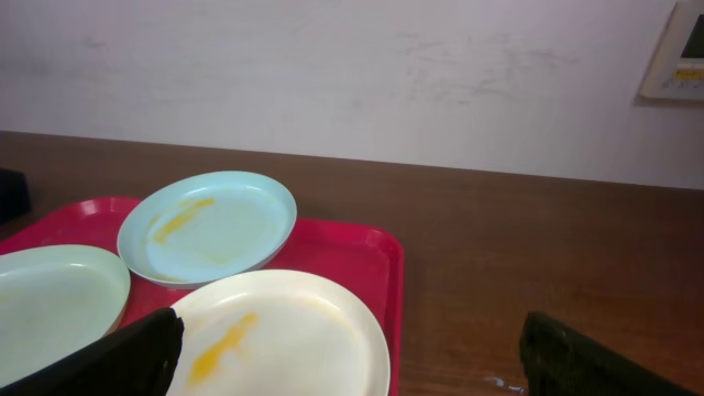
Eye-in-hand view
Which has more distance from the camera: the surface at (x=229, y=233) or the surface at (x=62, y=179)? The surface at (x=62, y=179).
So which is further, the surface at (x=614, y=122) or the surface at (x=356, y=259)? The surface at (x=614, y=122).
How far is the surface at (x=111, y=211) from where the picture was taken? 452 mm.
